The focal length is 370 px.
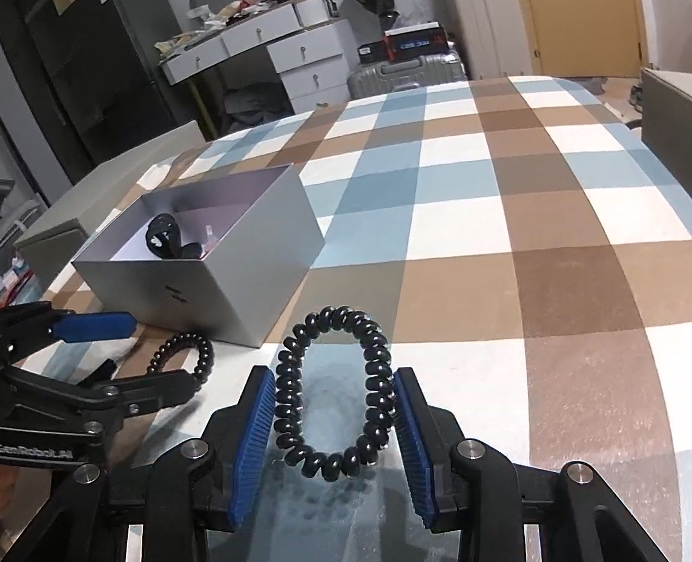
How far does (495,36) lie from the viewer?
1217mm

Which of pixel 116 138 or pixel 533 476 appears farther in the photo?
pixel 116 138

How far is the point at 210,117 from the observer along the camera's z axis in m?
1.91

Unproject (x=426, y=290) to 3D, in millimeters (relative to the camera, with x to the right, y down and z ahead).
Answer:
(43, 5, 198)

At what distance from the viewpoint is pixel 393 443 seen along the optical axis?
0.14 meters

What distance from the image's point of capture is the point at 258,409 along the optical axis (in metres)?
0.09

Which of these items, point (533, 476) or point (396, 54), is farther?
point (396, 54)

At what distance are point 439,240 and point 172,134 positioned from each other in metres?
0.66

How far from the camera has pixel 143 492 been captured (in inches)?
2.49

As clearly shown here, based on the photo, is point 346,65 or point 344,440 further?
point 346,65

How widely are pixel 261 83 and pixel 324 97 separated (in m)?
0.52

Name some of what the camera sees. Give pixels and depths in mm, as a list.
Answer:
- box [203, 296]: 185 mm

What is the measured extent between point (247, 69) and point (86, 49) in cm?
103.3

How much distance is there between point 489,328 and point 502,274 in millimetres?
38

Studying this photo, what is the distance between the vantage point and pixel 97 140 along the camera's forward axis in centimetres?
196.1

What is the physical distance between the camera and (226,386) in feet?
0.62

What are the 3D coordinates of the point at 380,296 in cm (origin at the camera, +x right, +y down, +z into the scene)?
(1.9, 0.9, 20.5)

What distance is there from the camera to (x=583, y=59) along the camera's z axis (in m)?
1.52
